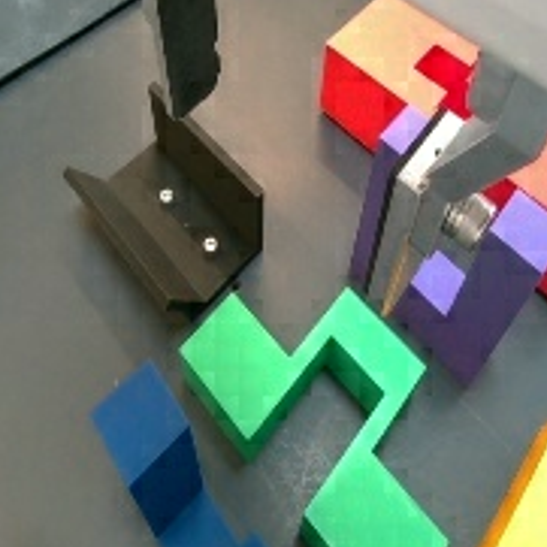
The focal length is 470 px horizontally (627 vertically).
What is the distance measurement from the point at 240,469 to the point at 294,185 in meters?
0.18

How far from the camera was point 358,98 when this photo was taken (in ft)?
1.25

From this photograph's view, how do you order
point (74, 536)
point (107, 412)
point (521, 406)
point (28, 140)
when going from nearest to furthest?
point (107, 412) < point (74, 536) < point (521, 406) < point (28, 140)

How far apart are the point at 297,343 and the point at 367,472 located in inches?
3.40

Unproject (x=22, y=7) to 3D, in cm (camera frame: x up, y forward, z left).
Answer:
(18.6, 42.7, 23.4)

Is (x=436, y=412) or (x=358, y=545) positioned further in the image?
(x=436, y=412)

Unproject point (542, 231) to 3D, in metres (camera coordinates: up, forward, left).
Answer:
(0.016, 0.239, -0.134)

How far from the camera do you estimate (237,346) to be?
28.3 centimetres

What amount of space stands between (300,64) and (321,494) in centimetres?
30.8

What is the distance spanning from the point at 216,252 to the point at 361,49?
0.17 meters

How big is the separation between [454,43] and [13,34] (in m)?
0.39

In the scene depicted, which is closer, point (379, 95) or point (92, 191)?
point (92, 191)

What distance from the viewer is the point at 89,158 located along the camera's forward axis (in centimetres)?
38.6

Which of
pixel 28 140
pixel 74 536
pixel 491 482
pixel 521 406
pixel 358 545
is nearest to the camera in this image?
pixel 358 545

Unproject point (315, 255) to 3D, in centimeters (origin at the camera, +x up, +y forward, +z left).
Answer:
(1.0, 35.2, -3.1)

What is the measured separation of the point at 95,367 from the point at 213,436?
87mm

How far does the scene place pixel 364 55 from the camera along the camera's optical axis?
37.0 centimetres

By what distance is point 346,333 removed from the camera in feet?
0.95

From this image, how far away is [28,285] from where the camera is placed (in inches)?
12.99

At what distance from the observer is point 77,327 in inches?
12.46

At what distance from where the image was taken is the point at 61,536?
0.26 m

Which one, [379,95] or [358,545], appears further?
[379,95]

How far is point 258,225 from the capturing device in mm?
327
